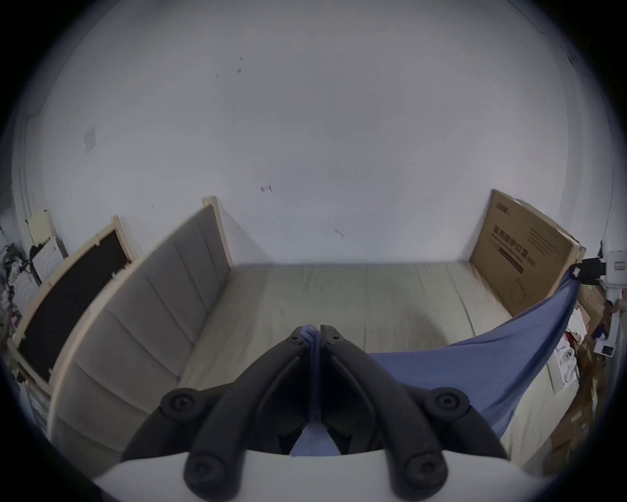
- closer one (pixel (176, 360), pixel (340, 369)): pixel (340, 369)
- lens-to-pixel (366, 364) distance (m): 0.068
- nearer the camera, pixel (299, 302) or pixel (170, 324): pixel (170, 324)
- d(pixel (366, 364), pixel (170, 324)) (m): 0.644
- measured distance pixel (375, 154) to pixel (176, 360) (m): 1.086
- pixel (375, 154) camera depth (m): 0.689
